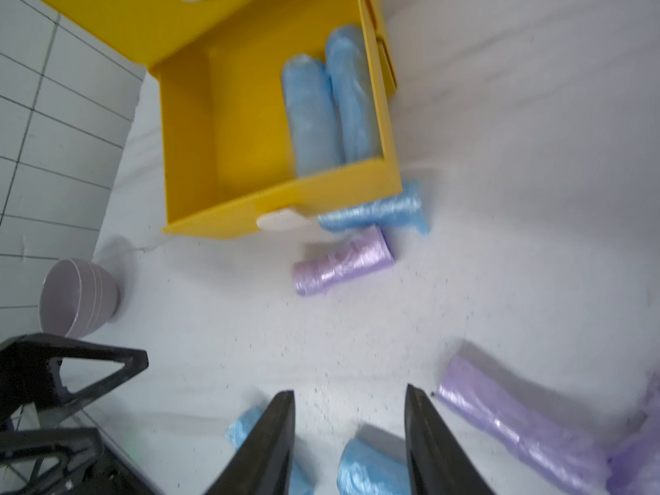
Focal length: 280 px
Input: fingertips to the yellow plastic drawer near (228, 150) under 40 cm? Reply YES or NO.
Output: YES.
Input: Q: fingertip offset to the light blue crinkly plastic roll near (313, 124) in gripper frame?
Output: 3.0 cm to the left, 7.1 cm up and 16.9 cm forward, relative to the hand.
Input: How far is the lilac roll near (363, 256) from the end of the gripper fingers?
Output: That's about 17.4 cm.
